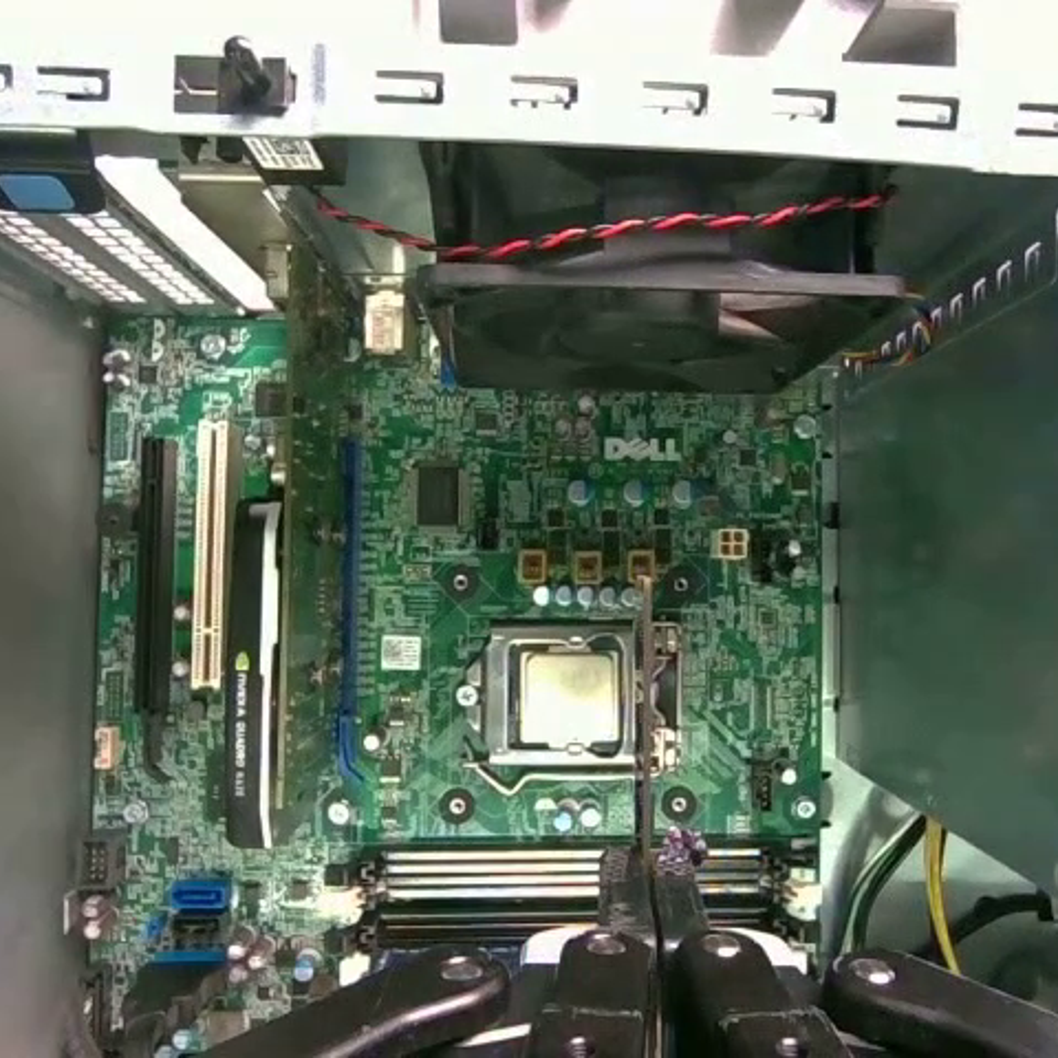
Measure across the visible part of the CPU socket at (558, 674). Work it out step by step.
True span: about 4.8 cm
Endpoints: (558, 624), (558, 768)
Span in the image = 768 - 624 = 144 px
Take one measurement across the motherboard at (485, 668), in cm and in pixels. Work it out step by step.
True span: about 24.4 cm
Endpoints: (100, 642), (821, 692)
Span in the image = sqrt((821 - 100)^2 + (692 - 642)^2) = 723 px
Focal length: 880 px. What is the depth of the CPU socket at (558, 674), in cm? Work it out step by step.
Distance = focal length * true span / span in the image = 880 * 4.8 / 144 = 29.3 cm
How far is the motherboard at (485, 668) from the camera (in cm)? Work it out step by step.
Distance = focal length * true span / span in the image = 880 * 24.4 / 723 = 29.7 cm
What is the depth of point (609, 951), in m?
0.11
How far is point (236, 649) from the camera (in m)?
0.22
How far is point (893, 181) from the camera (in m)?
0.16
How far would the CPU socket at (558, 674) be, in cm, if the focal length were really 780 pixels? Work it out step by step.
Distance = focal length * true span / span in the image = 780 * 4.8 / 144 = 26.0 cm
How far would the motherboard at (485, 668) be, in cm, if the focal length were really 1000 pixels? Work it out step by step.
Distance = focal length * true span / span in the image = 1000 * 24.4 / 723 = 33.7 cm
